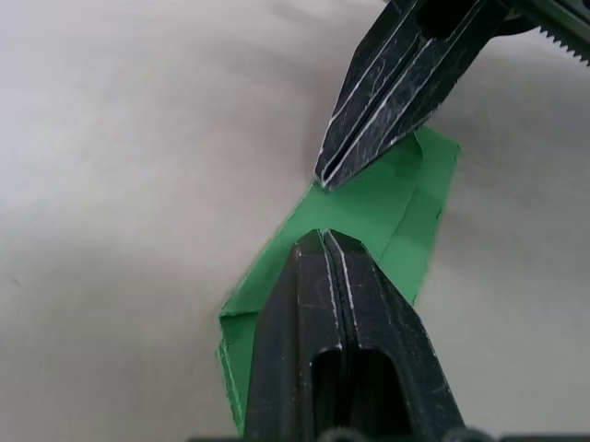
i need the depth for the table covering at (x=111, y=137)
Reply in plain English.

4.4 inches.

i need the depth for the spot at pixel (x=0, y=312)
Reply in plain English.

3.2 inches.

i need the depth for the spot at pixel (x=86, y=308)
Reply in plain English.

3.3 inches.

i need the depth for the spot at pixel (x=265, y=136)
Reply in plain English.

4.6 inches.

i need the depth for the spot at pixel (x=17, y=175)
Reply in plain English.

3.9 inches.

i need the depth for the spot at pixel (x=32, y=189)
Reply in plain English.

3.9 inches.

